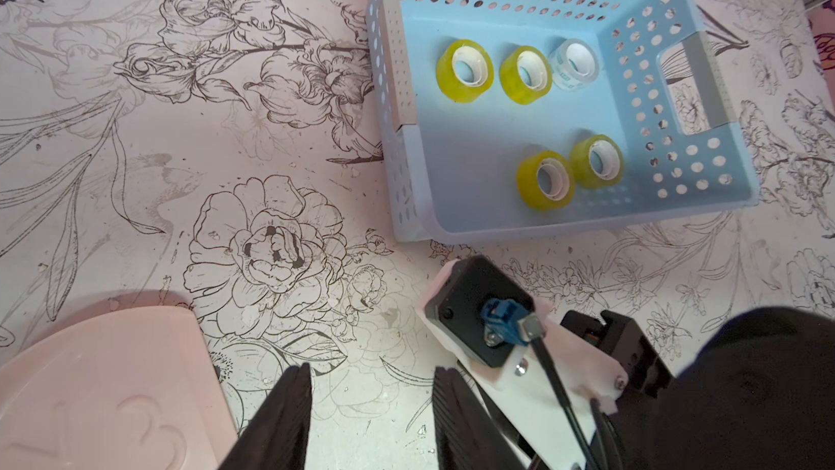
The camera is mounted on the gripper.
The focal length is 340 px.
To grasp the colourless tape roll at pixel <575, 64>, the jaws have to slide right.
Right now, the yellow tape roll at pixel <466, 53> is 27.7 cm from the gripper tips.
Looking down the gripper's axis, the fingertips are behind the colourless tape roll at pixel <575, 64> by 31.2 cm.
In the tool frame, the colourless tape roll at pixel <575, 64>'s up/down displacement from the approach line is 4.0 cm up.
